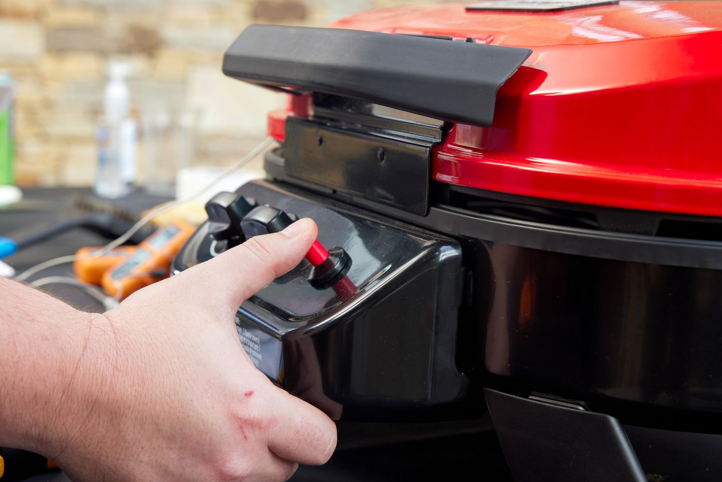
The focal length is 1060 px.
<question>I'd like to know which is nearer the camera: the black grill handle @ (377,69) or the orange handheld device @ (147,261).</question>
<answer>The black grill handle.</answer>
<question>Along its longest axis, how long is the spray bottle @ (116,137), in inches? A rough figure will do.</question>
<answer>Probably 8 in.</answer>
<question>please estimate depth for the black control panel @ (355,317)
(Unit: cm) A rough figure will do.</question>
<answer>That's 56 cm.</answer>
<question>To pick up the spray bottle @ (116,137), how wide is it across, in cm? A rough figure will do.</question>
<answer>I'd put it at 6 cm.</answer>
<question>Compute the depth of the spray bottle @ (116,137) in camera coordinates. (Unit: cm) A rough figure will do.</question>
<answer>Close to 153 cm.</answer>
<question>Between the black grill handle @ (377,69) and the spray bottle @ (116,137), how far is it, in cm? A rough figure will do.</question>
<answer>roughly 102 cm</answer>
